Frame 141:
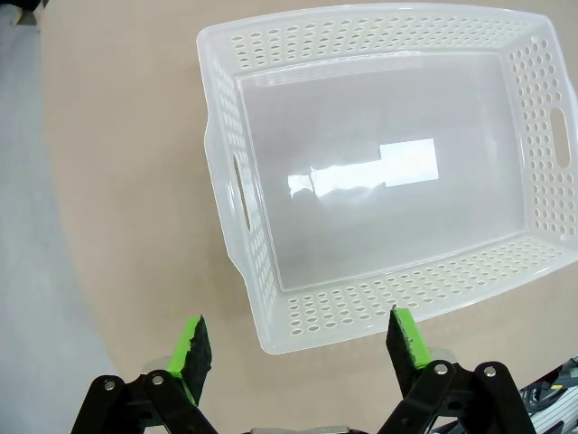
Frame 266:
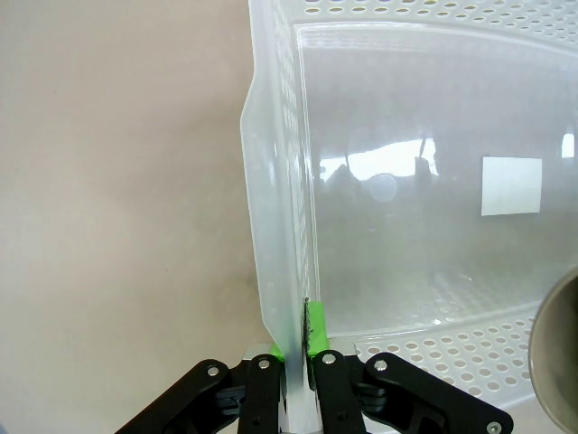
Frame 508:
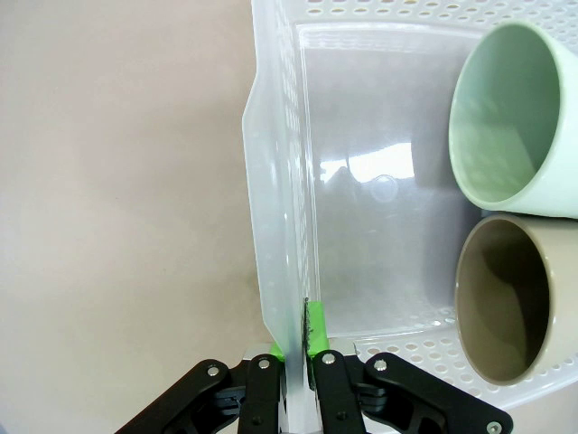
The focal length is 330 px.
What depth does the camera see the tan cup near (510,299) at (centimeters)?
16.0 cm.
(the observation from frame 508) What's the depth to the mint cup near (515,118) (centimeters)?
13.7 cm.
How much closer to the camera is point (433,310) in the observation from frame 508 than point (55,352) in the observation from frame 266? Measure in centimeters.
3.1 cm.
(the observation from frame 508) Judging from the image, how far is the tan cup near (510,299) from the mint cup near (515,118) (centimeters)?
10.4 cm.
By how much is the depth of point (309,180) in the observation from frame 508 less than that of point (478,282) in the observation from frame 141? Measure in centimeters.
5.2 cm.
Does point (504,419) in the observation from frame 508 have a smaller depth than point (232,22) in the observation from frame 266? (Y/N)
Y.
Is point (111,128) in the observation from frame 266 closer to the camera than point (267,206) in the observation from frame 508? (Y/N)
N.
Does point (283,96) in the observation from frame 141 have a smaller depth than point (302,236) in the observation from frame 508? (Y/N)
N.
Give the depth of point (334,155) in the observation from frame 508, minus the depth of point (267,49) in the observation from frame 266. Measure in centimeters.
6.8 cm.
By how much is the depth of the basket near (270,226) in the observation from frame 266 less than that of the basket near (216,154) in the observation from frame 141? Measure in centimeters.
8.5 cm.
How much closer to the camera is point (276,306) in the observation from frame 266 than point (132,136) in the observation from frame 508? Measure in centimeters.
6.6 cm.
